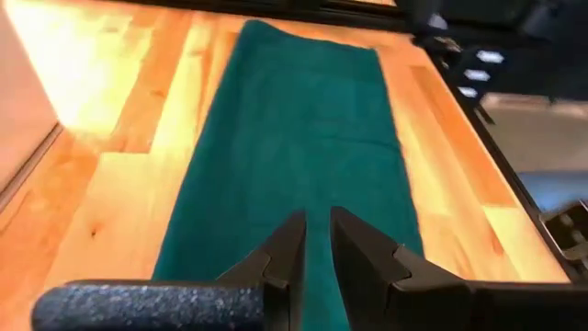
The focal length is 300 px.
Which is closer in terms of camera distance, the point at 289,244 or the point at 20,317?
the point at 289,244

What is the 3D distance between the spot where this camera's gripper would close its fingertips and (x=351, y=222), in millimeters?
21

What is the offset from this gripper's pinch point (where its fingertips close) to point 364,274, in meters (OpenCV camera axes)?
(0.007, 0.007, -0.037)

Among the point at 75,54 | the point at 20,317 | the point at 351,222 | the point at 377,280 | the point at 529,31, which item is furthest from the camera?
the point at 529,31

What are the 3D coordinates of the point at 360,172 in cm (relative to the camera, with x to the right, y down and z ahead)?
(7.0, 0.4, 32.5)

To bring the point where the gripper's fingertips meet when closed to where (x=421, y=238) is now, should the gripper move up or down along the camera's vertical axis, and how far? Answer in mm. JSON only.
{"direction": "down", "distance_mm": 48}

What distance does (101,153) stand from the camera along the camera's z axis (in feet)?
0.959

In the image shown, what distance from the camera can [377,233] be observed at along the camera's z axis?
81 millimetres

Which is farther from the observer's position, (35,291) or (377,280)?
(35,291)

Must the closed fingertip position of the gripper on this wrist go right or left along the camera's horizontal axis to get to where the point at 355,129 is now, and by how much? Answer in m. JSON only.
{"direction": "right", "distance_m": 0.062}

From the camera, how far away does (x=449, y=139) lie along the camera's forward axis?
384mm

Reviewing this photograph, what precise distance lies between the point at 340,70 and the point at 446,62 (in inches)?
11.80

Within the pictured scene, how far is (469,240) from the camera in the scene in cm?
29.2

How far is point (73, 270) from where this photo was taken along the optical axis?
223mm

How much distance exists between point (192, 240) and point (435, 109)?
0.361 meters

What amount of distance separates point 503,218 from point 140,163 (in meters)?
0.381

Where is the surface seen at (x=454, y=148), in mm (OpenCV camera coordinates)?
(200, -26, 375)

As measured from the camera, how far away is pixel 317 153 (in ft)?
1.090

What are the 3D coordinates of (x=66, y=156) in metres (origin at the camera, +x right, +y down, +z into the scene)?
(-0.221, -0.012, 0.283)

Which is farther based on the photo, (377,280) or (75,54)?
(75,54)

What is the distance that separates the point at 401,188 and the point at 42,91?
14.46 inches

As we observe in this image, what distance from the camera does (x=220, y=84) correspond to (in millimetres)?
379

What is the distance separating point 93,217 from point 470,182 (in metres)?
0.387

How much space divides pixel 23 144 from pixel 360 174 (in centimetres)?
32.3

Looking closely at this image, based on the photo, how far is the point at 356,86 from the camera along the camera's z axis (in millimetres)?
424

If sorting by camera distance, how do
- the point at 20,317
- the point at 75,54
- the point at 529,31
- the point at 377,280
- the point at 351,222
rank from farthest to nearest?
the point at 529,31 > the point at 75,54 > the point at 20,317 > the point at 351,222 > the point at 377,280

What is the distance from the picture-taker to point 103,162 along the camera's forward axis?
28.6 centimetres
